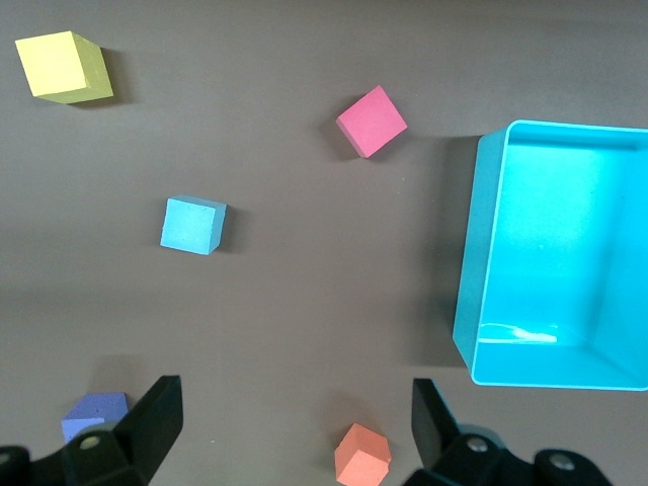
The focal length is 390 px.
**Which appears later when sweeping across the photo from right to left, the orange cube seen at x=362, y=458 or the table block seen at x=194, y=220?**
the table block

**If the table block seen at x=194, y=220 were knocked straight sideways toward the closer of the photo's left and right edges, which edge would it head for, right or left?**
left

